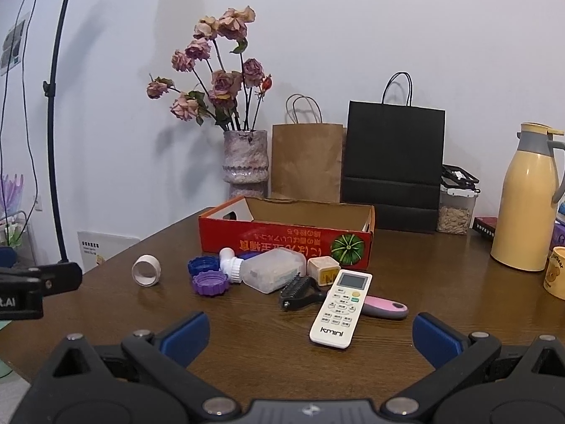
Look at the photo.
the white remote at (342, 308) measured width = 48 mm.
